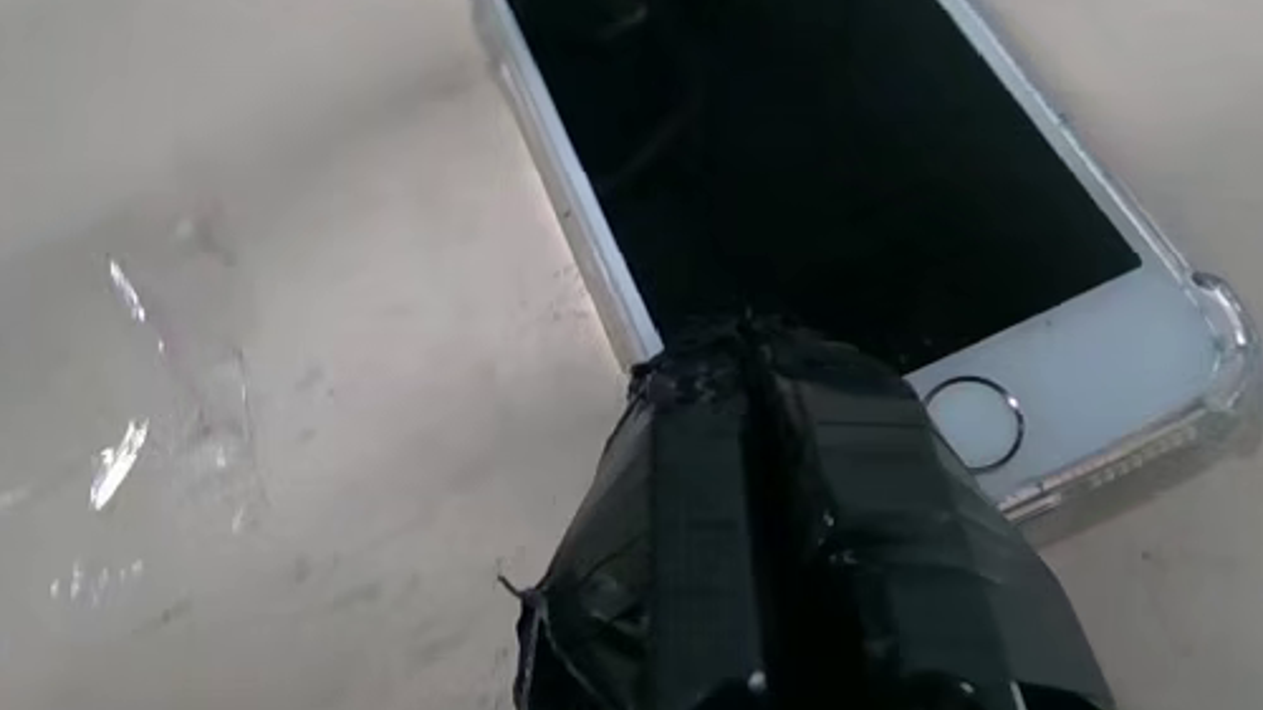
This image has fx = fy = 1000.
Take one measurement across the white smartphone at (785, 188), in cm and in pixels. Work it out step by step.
Physical size ≈ 5.6 cm
Endpoints: (608, 336), (985, 22)
Apparent size = sqrt((985 - 608)^2 + (336 - 22)^2) = 491 px
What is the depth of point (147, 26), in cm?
14.1
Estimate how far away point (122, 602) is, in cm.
10.5
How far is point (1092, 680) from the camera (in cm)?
5.8
